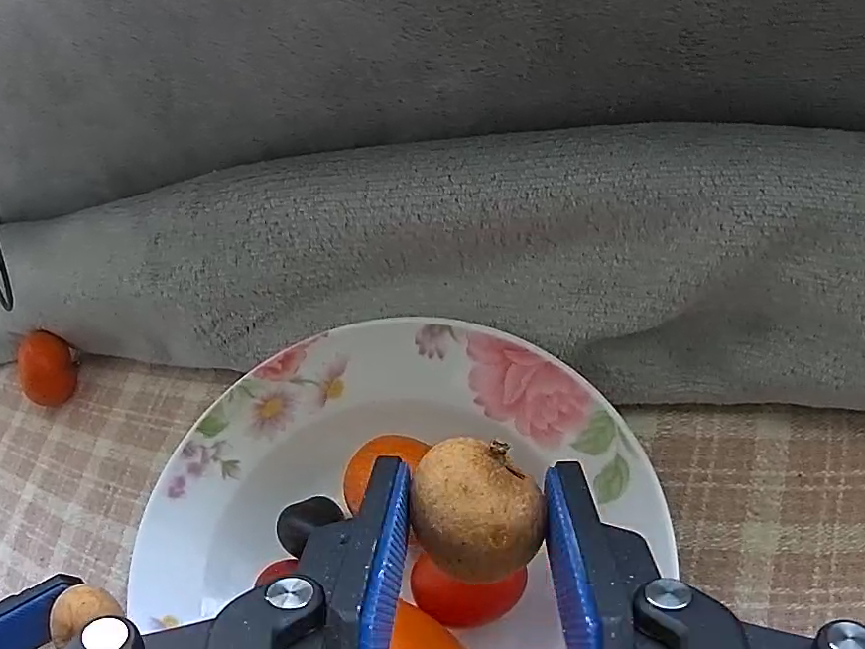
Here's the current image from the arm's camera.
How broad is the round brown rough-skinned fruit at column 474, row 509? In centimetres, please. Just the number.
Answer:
2.4
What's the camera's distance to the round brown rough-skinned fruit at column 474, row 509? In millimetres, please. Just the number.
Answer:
111
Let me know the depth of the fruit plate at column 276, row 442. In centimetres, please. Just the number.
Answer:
21.2
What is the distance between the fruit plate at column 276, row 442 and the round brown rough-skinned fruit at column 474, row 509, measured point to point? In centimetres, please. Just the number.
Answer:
12.4
